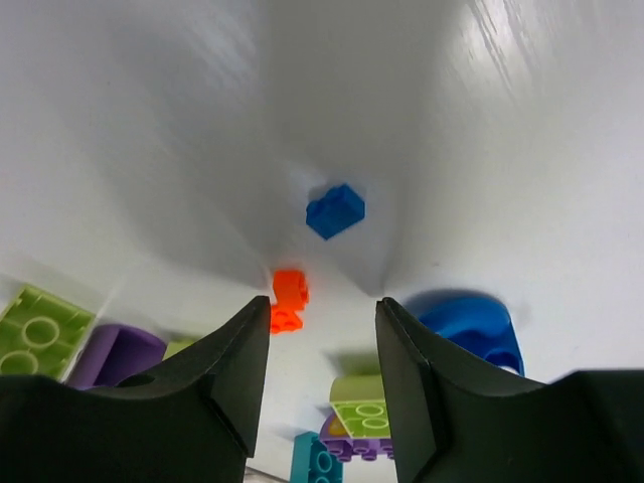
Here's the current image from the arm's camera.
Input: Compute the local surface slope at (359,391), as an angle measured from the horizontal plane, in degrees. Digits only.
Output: 81
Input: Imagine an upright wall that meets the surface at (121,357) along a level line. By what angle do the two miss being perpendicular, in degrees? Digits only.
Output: 82
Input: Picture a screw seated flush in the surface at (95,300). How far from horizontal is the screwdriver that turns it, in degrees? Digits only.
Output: 90
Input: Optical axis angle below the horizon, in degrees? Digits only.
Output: 44
